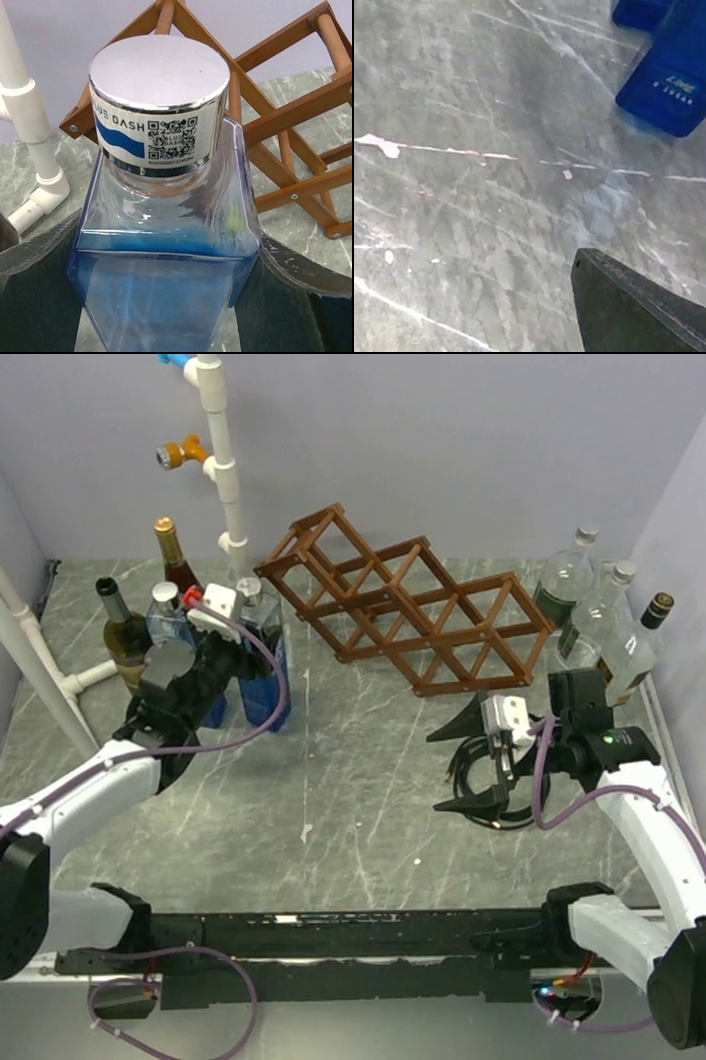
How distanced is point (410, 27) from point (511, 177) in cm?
15.1

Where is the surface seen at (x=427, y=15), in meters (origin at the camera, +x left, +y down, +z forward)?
(0.084, -0.130, 0.470)

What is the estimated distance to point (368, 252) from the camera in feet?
1.150

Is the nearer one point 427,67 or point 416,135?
point 416,135

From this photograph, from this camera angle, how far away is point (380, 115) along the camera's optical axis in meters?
0.406

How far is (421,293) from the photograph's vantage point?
1.140ft

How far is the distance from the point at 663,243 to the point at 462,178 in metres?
0.143

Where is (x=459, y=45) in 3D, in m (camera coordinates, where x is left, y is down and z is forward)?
(0.056, -0.103, 0.462)

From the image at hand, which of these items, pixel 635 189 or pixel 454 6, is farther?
pixel 454 6

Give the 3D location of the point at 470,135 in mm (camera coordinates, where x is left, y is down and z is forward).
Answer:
(43, -29, 419)

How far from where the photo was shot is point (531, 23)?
1.630 feet

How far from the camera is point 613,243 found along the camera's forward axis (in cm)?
40.7

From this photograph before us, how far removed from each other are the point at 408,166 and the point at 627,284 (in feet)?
0.957

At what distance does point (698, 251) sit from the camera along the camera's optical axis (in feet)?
1.389

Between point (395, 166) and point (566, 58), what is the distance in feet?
0.581

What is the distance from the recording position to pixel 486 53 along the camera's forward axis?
1.529 feet

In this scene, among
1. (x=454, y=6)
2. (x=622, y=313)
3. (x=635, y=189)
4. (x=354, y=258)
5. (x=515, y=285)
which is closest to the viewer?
(x=622, y=313)

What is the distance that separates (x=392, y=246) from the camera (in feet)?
1.173

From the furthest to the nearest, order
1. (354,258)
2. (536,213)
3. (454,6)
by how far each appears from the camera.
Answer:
(454,6), (536,213), (354,258)

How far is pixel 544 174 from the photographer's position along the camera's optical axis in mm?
420

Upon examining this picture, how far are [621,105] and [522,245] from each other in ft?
0.470

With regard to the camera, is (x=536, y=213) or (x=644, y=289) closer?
(x=644, y=289)

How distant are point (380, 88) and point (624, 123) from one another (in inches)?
7.34
